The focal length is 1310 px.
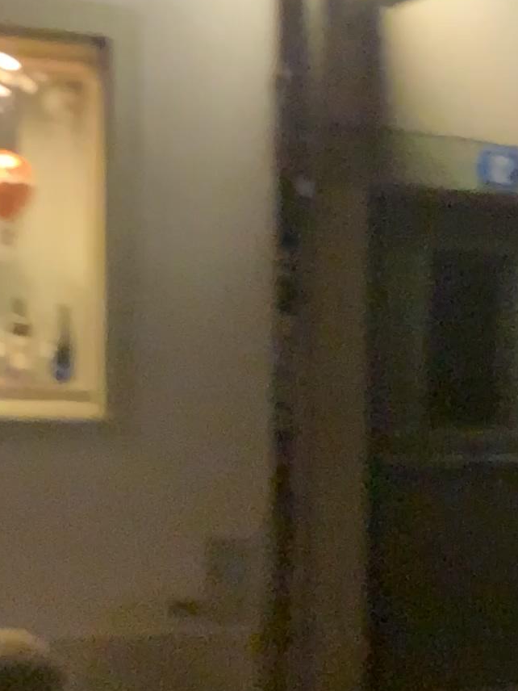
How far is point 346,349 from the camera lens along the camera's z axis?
4807mm

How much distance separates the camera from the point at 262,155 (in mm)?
4627

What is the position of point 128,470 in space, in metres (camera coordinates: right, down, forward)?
(-0.44, 0.42, 4.43)

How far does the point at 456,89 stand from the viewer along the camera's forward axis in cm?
492

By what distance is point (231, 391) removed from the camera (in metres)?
4.57

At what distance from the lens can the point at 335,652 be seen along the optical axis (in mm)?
4785

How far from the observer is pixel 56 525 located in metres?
4.35

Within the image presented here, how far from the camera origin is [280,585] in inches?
183

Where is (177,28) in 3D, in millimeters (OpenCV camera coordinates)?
(-275, -1073, 4518)

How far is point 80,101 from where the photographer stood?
177 inches

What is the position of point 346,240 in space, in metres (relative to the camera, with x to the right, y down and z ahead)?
(0.32, -0.38, 4.80)

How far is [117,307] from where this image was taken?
4409mm
